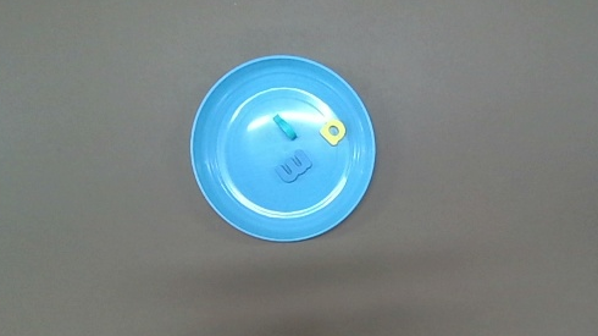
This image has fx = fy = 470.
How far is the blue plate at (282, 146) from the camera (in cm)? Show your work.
Actual size ≈ 19.7 cm
Opposite edges: (217, 82), (348, 214)
Size in pixels = √((348 - 217)² + (214 - 82)²) = 186 px
Distance = focal length · actual size / size in pixels = 470 · 19.7 / 186 = 49.8 cm
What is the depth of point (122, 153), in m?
0.522
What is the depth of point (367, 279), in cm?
55.4
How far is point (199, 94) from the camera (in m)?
0.517
